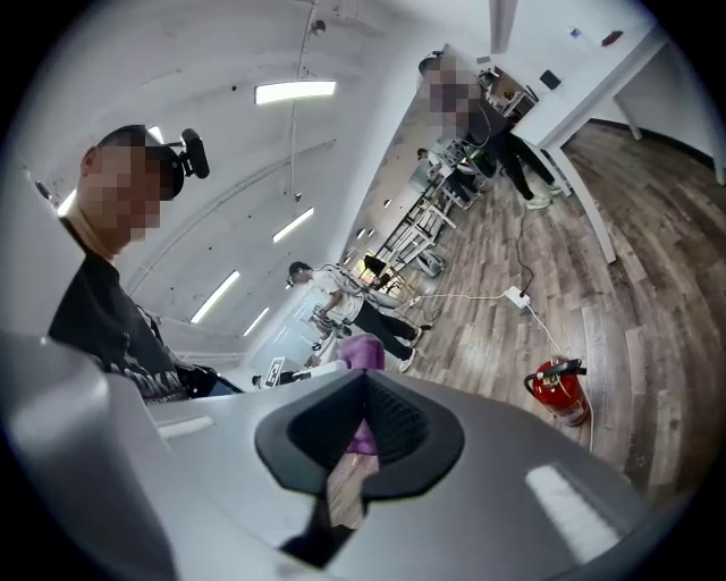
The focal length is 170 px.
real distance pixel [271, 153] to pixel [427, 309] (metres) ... 3.53
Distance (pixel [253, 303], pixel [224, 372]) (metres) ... 2.39
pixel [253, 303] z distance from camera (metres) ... 5.07
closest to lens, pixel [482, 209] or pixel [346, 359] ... pixel [346, 359]
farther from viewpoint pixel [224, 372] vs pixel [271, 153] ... pixel [224, 372]
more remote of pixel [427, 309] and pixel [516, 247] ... pixel [427, 309]
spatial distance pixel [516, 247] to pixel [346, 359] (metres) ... 1.81
